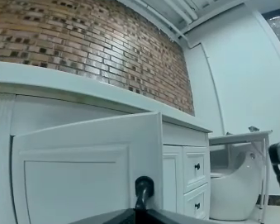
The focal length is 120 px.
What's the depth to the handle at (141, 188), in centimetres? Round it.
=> 10
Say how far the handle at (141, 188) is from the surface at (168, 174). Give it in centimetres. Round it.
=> 39
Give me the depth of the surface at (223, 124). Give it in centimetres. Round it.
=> 140
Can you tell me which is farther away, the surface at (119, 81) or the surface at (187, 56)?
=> surface at (187, 56)
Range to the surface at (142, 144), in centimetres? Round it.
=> 11
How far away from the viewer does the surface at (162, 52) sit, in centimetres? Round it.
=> 163
